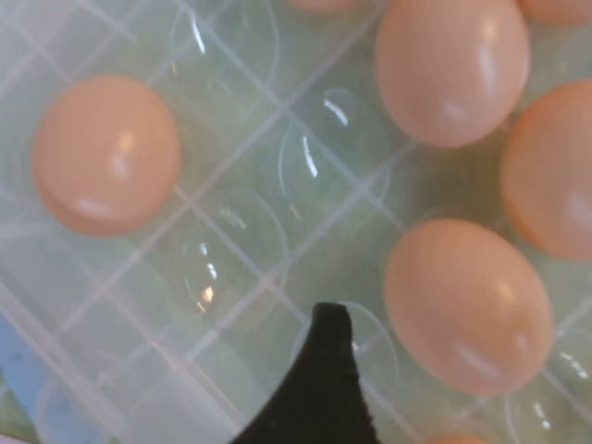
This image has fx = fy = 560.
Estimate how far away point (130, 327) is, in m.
0.22
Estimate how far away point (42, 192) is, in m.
0.17
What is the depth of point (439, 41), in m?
0.15
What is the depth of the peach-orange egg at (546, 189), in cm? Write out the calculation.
Physical span: about 4.4 cm
Edges: (546, 94), (546, 251)
Apparent span = 251 - 94 = 157 px
Distance from the camera = focal length * physical span / apparent span = 560 * 4.4 / 157 = 15.7 cm
